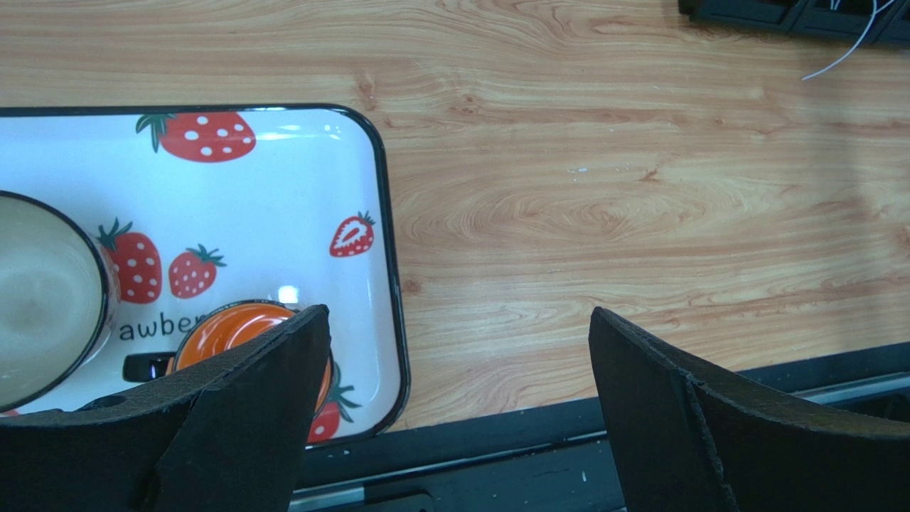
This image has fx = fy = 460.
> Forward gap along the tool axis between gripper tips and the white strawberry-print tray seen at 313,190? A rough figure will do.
20 centimeters
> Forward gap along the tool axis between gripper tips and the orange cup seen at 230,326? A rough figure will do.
6 centimeters
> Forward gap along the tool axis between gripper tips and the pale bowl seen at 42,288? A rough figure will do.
10 centimeters
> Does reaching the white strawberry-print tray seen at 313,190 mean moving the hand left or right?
left
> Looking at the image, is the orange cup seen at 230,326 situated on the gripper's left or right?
left
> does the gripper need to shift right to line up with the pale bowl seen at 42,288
no
